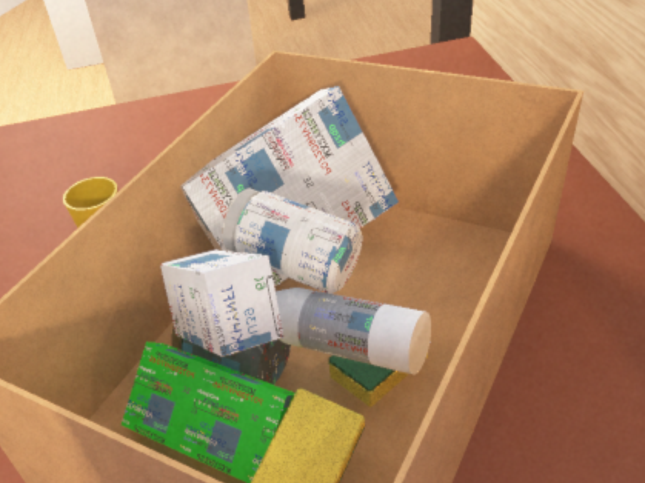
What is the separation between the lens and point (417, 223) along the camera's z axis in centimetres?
99.4

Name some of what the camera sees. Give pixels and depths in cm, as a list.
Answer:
- box (205, 409): 69.1 cm
- bottle (354, 328): 64.7 cm
- jar (293, 239): 66.4 cm

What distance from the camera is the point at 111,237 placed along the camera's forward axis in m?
0.727

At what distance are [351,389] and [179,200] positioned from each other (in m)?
0.306

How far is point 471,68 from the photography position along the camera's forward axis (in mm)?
1338

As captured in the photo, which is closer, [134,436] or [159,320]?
[134,436]

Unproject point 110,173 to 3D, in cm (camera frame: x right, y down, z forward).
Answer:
(-36.6, -11.8, 116.2)

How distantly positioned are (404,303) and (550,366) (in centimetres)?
18.6

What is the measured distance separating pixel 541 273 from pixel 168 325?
48.3 centimetres

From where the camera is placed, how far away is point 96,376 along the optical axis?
755mm

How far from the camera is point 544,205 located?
76.0 centimetres

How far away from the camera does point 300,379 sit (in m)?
0.790

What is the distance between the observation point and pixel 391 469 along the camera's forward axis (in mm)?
694

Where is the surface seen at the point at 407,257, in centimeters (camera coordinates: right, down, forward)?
(11.3, 2.3, 94.0)

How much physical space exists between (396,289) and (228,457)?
0.330 metres

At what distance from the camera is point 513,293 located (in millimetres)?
721

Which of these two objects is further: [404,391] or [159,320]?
[159,320]
